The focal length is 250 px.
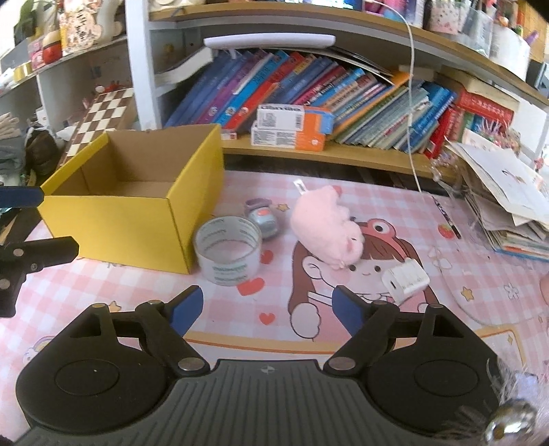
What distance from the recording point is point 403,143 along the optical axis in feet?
1.666

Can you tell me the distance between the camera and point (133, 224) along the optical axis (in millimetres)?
257

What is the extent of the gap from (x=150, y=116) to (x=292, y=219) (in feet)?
1.151

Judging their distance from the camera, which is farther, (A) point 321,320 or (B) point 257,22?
(B) point 257,22

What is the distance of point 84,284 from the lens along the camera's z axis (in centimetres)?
28.5

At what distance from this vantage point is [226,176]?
483 millimetres

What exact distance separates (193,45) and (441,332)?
0.773 metres

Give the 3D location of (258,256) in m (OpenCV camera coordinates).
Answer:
(-0.009, 0.033, 0.301)

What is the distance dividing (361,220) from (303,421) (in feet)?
1.293

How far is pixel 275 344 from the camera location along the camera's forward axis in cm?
24.7

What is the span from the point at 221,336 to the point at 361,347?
219mm

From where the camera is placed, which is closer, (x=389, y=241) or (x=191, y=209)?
(x=191, y=209)

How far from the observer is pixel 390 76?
436mm

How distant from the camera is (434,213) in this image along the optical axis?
0.420m

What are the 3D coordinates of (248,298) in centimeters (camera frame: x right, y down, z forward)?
(-1.9, 8.1, 28.9)

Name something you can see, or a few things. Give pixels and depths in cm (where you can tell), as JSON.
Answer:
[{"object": "white cable", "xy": [410, 103]}, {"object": "clear tape roll", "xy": [227, 250]}, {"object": "yellow cardboard box", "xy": [133, 220], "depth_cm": 25.2}, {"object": "small grey round gadget", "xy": [263, 219], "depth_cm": 33.7}, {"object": "pink plush toy", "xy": [328, 228], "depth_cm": 30.2}, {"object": "white charger block", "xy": [407, 280], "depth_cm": 27.6}]

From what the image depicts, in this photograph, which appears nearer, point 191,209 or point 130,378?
point 130,378

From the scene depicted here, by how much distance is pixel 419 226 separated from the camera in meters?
0.390
